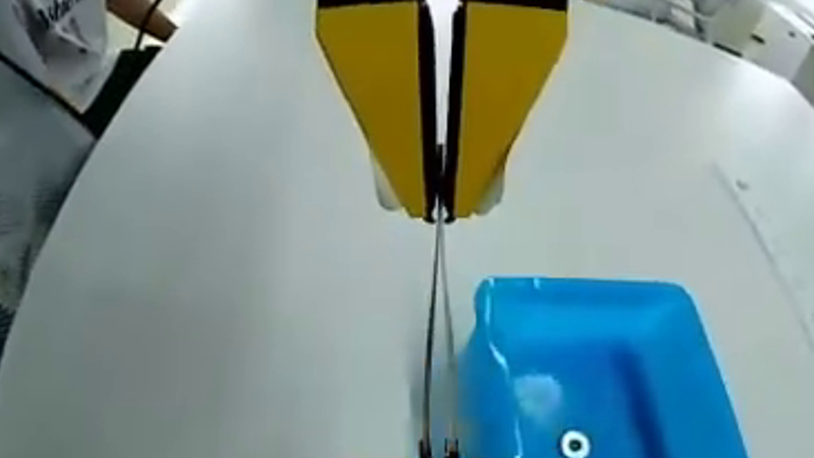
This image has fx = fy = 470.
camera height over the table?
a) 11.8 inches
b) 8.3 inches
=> b)
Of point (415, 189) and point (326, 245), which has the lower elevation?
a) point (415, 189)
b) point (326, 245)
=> b)
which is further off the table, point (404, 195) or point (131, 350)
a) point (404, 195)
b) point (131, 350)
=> a)
